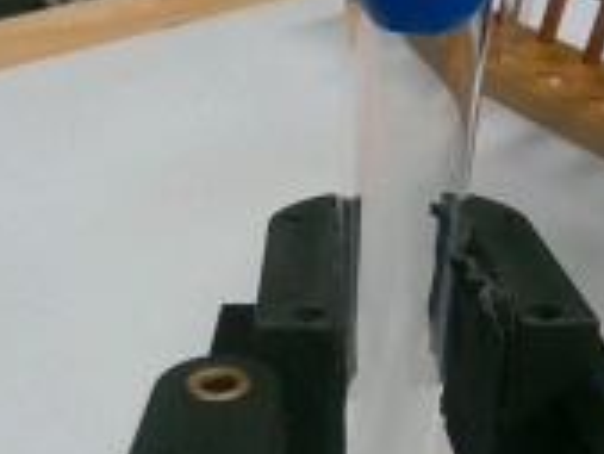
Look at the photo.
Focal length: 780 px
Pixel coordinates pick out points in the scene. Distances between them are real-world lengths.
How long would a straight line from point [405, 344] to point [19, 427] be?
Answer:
I'd say 174 mm.
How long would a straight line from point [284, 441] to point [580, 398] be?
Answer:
I'd say 28 mm.
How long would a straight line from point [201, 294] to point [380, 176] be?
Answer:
I'd say 207 mm.
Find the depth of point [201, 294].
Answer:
275 mm.
